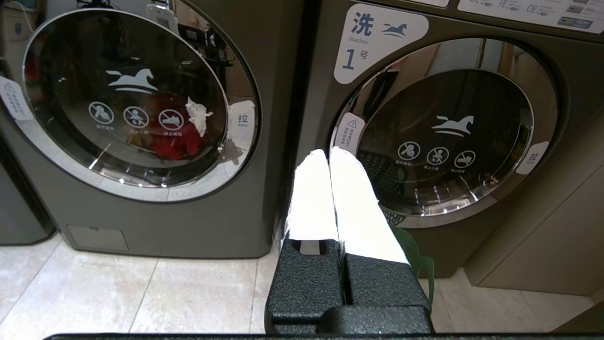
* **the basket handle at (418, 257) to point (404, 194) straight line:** 0.170 m
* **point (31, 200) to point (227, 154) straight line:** 0.659 m
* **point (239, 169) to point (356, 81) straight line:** 0.368 m
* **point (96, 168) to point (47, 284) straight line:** 0.454 m
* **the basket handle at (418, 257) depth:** 0.810 m
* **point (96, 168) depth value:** 0.763 m
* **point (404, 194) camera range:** 0.825 m
